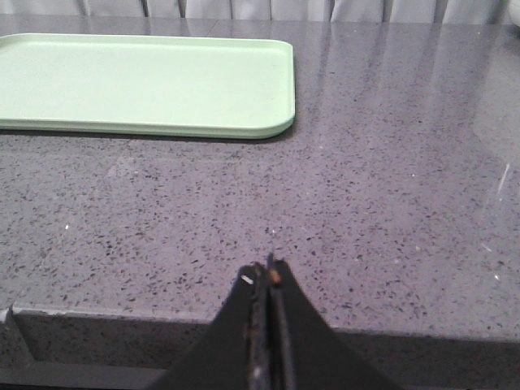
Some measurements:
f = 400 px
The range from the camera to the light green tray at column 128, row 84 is 40.1 cm.
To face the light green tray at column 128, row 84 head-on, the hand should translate 13.4 cm left and 2.4 cm up.
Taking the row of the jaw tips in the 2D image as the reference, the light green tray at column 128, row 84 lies above it.
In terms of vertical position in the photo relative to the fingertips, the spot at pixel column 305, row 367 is further down.
